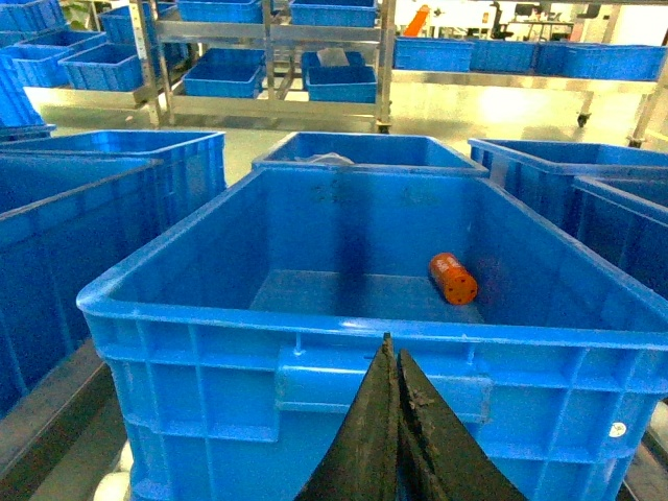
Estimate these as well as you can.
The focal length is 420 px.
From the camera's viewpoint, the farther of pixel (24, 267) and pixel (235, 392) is pixel (24, 267).
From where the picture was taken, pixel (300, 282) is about 23.8 in away.
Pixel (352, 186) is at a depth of 23.2 in.
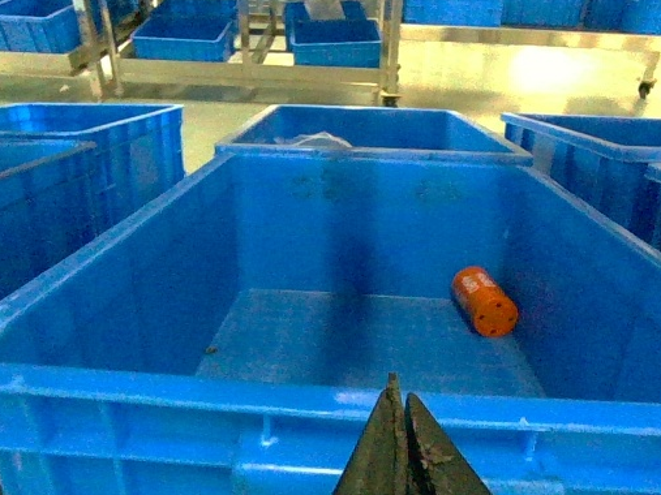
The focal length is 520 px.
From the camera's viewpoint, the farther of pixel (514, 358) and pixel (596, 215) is pixel (514, 358).
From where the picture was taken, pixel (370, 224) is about 22.3 in away.
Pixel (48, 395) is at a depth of 6.3 in.
